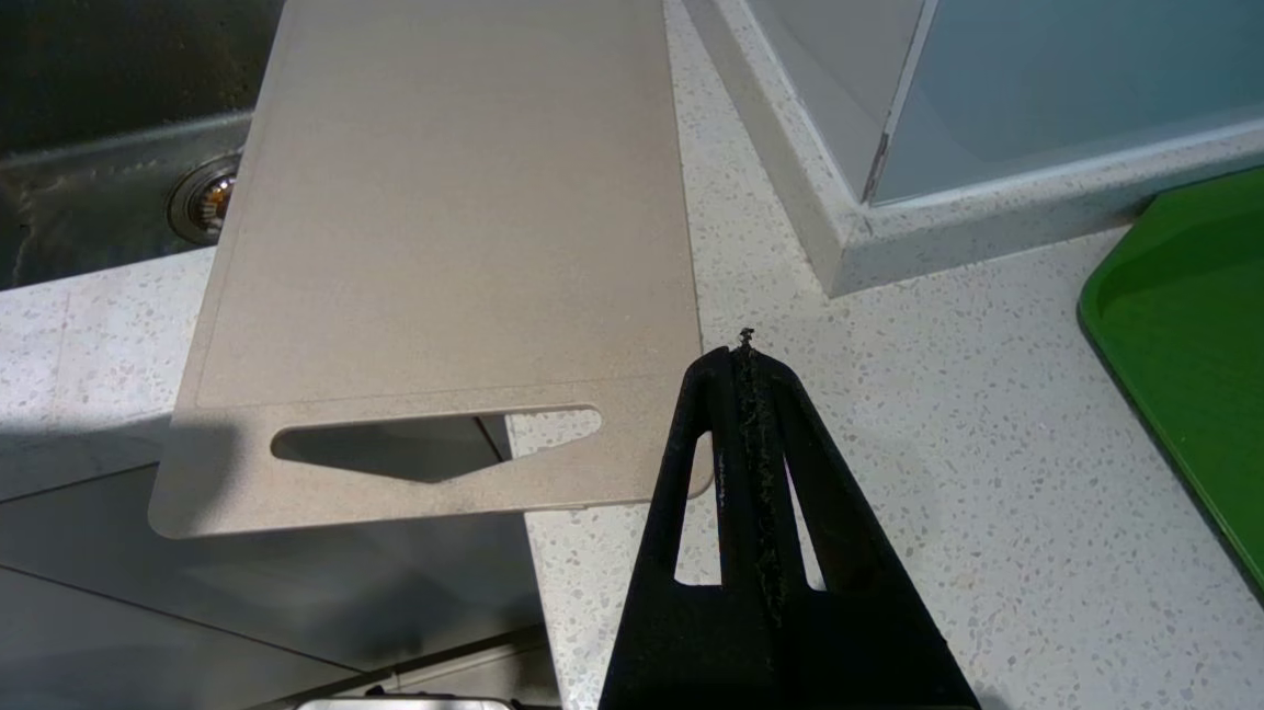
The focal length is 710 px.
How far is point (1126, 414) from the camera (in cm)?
31.9
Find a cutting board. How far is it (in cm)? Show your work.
Pixel: (452, 275)
Edges: (214, 268), (691, 268)
Size in the image = 691 - 214 = 477 px
Actual size ~ 24.8 cm
Distance from the camera = focal length * actual size / size in the image = 710 * 24.8 / 477 = 36.9 cm
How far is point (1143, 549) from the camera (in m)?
0.288
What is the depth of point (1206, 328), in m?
0.343
